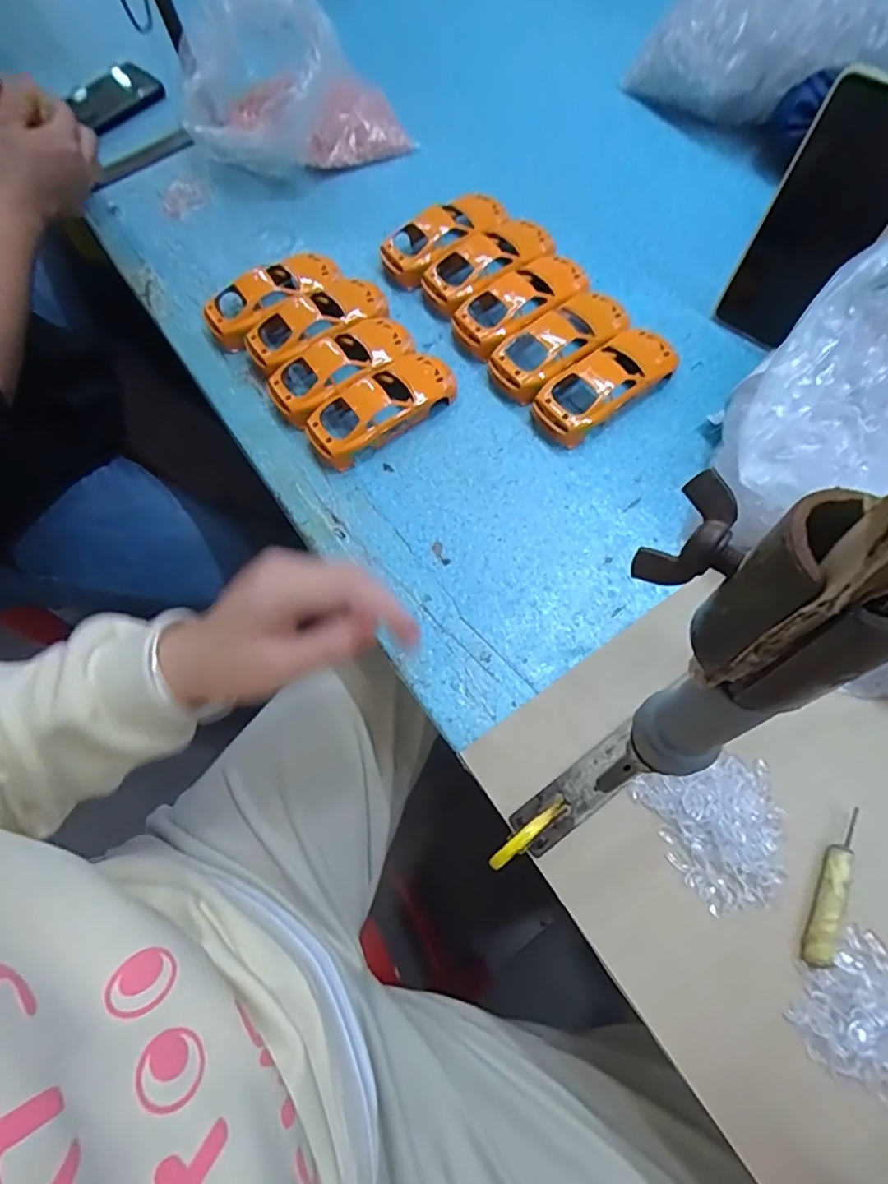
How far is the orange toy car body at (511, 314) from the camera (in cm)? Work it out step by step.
Opposite edges: (458, 343), (572, 261)
Actual size ≈ 12.2 cm
Apparent size = √((572 − 458)² + (343 − 261)²) = 140 px
Focal length ≈ 540 px
Distance = focal length × actual size ÷ apparent size = 540 × 12.2 ÷ 140 = 47.1 cm
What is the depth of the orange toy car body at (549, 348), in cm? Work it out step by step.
Opposite edges: (497, 387), (612, 299)
Actual size ≈ 12.3 cm
Apparent size = √((612 − 497)² + (387 − 299)²) = 145 px
Distance = focal length × actual size ÷ apparent size = 540 × 12.3 ÷ 145 = 45.8 cm
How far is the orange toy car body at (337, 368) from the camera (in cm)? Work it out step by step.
Opposite edges: (275, 407), (396, 322)
Actual size ≈ 12.5 cm
Apparent size = √((396 − 275)² + (407 − 322)²) = 148 px
Distance = focal length × actual size ÷ apparent size = 540 × 12.5 ÷ 148 = 45.6 cm
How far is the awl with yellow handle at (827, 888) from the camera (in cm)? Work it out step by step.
Opposite edges: (856, 807), (812, 969)
Actual size ≈ 9.6 cm
Apparent size = √((856 − 812)² + (969 − 807)²) = 168 px
Distance = focal length × actual size ÷ apparent size = 540 × 9.6 ÷ 168 = 30.9 cm
